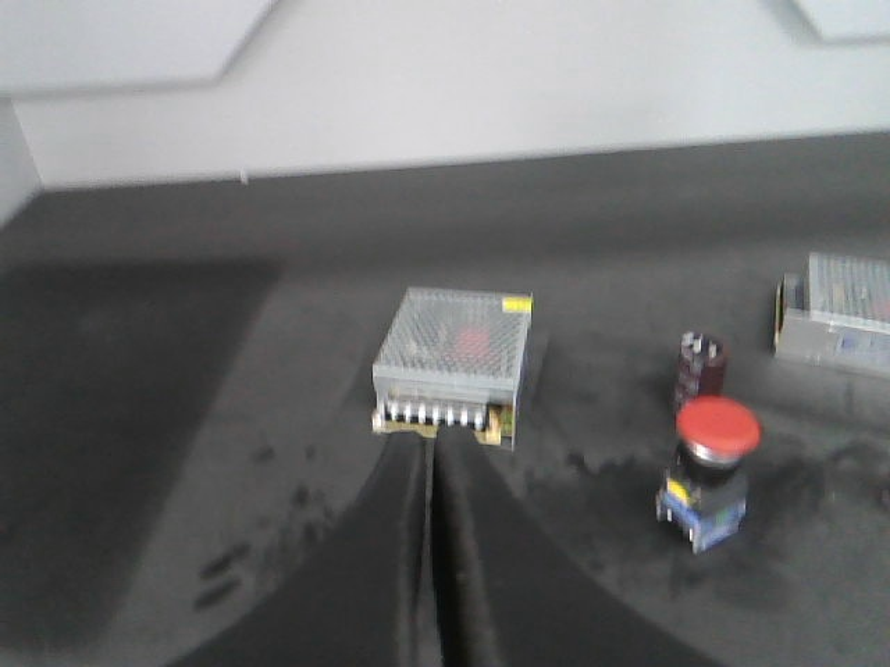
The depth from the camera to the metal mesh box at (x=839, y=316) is 485 mm.
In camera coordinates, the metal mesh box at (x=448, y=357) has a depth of 465 mm.
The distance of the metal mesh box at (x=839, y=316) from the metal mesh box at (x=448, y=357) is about 275 mm.
